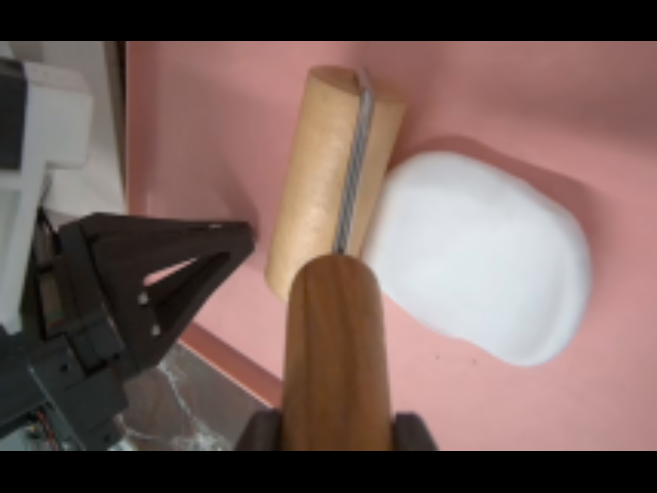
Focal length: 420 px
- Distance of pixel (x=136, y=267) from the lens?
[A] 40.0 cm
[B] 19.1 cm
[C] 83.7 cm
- B
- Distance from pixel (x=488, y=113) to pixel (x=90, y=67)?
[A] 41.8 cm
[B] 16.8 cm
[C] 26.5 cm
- C
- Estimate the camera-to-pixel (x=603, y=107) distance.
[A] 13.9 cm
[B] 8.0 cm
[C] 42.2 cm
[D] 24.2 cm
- A
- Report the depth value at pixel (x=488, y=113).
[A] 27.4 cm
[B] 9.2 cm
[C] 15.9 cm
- C
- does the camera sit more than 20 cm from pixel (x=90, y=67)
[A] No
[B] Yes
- B
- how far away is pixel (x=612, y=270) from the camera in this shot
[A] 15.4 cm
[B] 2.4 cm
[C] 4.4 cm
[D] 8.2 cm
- A
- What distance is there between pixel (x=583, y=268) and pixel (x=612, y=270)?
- 1.1 cm
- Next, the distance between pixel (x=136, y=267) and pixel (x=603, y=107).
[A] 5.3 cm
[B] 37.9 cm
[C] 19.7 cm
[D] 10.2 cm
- C
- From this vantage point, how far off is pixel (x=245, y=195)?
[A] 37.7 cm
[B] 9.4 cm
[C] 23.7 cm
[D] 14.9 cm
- C
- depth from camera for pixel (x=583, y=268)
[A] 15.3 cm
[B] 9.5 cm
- A
